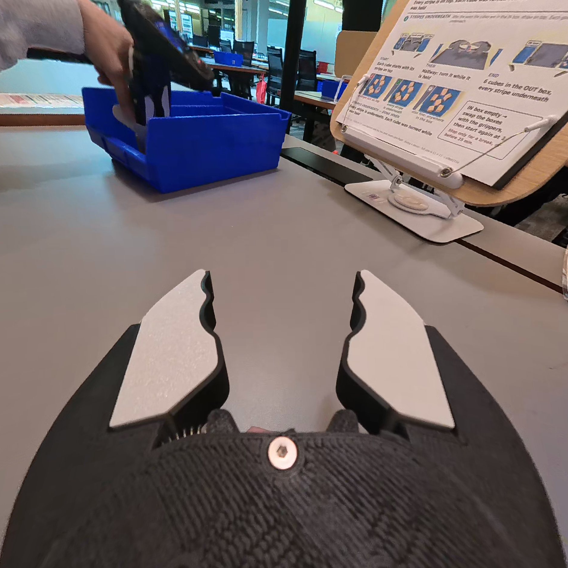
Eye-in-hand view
Which is farther away in this picture, the point at 318,546 or the point at 473,90? Reply in plain English.
That would be the point at 473,90.
For my depth test, please say which of the point at 174,172 and the point at 364,2 is the farther object. Reply in plain English.
the point at 364,2
Guess how far the point at 86,193 is from the lens. Reply in plain English.
The depth is 345 millimetres.
